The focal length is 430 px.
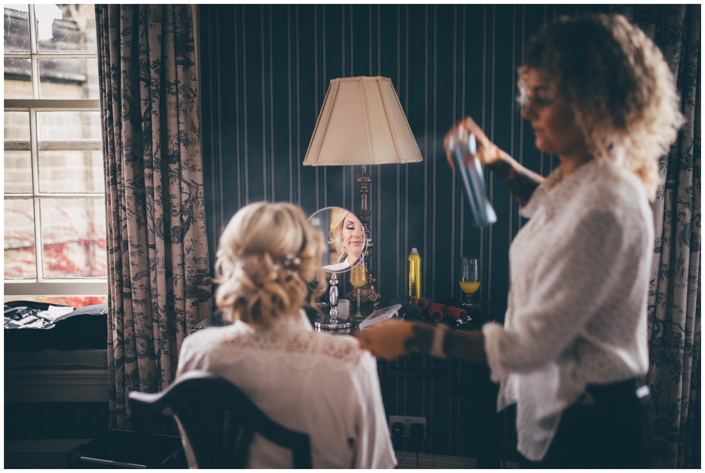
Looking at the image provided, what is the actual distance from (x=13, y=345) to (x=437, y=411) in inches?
76.5

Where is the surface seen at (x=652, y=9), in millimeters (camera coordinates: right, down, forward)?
(1130, -857, 1619)

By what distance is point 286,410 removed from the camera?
0.82 metres

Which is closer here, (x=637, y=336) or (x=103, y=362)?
(x=637, y=336)

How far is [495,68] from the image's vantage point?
183 cm

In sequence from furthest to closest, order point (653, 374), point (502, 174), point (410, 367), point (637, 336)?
point (653, 374), point (410, 367), point (502, 174), point (637, 336)

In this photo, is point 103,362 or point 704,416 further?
point 103,362

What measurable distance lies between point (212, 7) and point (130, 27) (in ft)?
1.21

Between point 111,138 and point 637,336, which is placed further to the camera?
point 111,138

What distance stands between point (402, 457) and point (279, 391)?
1.45 metres

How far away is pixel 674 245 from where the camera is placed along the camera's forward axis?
5.56 ft

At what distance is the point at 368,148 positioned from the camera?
1.51 m

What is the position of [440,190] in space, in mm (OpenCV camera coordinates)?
(393, -205, 1929)

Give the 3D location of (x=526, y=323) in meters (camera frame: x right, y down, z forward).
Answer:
(0.31, 0.16, 0.77)

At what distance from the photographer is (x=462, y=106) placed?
1869mm

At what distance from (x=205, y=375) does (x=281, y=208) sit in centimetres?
35

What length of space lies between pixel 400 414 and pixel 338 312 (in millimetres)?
781

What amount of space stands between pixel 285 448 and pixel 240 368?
0.17 m

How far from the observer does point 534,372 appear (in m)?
0.92

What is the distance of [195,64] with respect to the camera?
6.17 ft

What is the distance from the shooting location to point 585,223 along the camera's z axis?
0.75 m

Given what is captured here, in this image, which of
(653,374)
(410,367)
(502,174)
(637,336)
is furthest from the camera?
(653,374)

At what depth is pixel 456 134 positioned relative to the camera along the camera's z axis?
117cm
